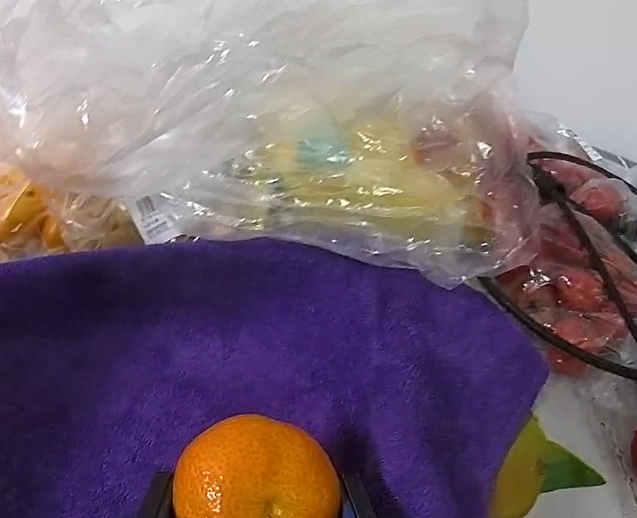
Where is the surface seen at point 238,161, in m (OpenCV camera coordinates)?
(-0.031, -0.040, 0.182)

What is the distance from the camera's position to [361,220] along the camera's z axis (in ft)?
0.556

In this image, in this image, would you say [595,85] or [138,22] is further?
[595,85]

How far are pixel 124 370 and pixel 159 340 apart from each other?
20mm

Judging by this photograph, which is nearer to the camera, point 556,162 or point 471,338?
point 471,338

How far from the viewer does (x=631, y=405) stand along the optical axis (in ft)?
0.508

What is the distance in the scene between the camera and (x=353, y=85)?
0.144 metres

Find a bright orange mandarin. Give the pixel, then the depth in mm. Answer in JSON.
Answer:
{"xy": [257, 496], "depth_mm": 87}

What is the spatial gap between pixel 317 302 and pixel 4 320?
5.99 inches

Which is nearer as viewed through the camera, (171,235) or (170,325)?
(170,325)

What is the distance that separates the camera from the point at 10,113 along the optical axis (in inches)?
7.40

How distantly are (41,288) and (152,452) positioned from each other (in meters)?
0.100

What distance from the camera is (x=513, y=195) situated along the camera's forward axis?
0.139 metres

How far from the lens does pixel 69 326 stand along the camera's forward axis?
18.7cm

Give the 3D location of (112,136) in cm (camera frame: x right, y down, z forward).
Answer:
(-8.8, -5.9, 18.7)

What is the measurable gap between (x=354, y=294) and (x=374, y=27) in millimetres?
94

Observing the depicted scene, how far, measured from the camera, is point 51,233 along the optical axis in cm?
23.7

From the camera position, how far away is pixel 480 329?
15.9cm
